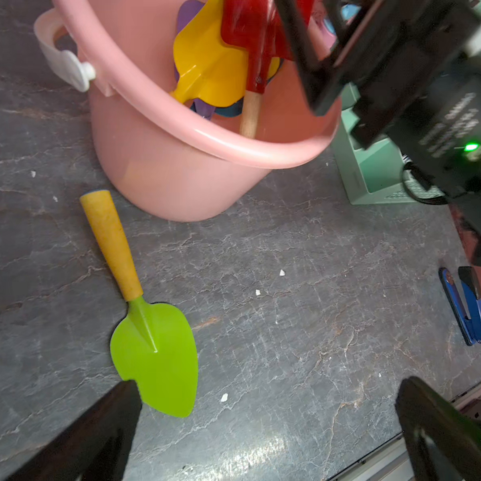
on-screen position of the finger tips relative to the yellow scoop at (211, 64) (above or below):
below
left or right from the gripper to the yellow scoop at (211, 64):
left
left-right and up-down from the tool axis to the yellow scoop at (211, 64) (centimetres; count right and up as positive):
-5.4, 11.1
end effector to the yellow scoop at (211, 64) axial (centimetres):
23.7
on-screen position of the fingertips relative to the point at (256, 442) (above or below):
above
